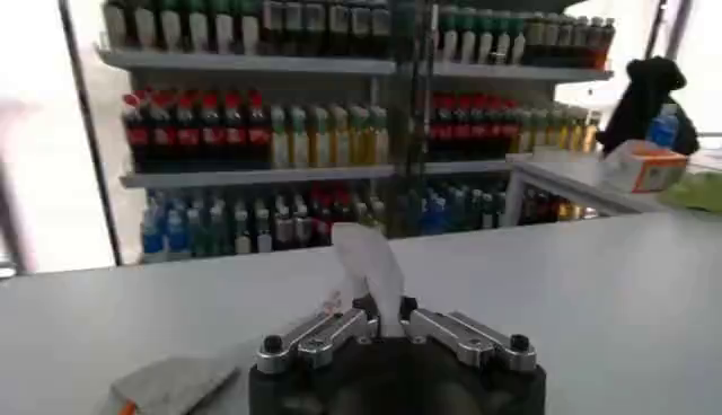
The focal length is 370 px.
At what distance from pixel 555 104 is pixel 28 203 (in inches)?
96.07

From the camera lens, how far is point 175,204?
1.33 metres

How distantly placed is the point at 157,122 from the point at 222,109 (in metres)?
0.20

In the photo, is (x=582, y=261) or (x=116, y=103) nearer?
(x=582, y=261)

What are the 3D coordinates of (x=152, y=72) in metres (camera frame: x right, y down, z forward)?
(-0.779, -0.520, 1.375)

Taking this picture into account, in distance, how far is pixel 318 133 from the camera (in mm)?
1281

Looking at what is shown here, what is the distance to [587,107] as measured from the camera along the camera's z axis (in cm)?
169.8

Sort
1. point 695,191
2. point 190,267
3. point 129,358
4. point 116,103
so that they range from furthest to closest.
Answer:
point 116,103 > point 695,191 > point 190,267 > point 129,358

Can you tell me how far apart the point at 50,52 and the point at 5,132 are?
391mm

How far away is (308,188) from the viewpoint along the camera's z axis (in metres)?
1.50

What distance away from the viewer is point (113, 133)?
1497mm

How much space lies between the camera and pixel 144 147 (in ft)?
3.76

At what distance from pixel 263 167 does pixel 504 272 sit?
93.4cm

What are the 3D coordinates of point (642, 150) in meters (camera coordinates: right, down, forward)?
(0.735, -0.162, 0.969)

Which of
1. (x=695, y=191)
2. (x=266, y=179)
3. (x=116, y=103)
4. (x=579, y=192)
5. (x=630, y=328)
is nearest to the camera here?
(x=630, y=328)

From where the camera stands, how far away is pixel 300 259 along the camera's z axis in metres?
0.54

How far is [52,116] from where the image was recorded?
1.57m

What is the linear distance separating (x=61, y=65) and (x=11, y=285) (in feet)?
4.93

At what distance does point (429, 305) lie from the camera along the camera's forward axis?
0.45 metres

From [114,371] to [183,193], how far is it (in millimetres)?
1181

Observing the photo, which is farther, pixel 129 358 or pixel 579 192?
pixel 579 192

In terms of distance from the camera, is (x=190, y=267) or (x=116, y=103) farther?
(x=116, y=103)

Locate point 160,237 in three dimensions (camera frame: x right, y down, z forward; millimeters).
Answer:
(-670, 83, 1233)
